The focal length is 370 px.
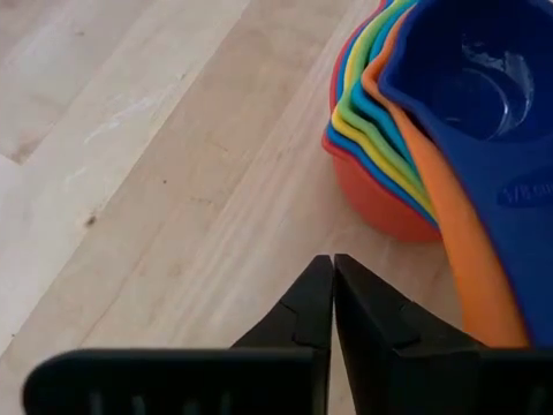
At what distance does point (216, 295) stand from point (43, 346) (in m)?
0.07

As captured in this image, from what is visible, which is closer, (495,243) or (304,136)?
(495,243)

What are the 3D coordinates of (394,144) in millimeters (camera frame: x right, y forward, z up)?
(33, 102, 17)

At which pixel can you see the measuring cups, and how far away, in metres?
(469,138), 0.093 metres

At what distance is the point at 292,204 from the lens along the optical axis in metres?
0.16

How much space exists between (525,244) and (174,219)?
13.2 cm

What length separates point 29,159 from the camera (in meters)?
0.18

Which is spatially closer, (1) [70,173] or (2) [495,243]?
(2) [495,243]

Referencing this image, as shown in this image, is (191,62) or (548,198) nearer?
(548,198)

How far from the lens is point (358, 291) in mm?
79

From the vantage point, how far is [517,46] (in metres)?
0.10

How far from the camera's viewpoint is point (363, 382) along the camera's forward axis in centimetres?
7.3

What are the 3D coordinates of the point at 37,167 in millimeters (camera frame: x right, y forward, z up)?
(-110, 178, 18)

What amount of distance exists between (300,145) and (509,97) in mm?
87

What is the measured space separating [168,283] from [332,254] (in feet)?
0.23

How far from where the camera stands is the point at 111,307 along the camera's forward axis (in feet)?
0.52

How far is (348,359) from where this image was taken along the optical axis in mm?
86

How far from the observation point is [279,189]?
0.546 feet
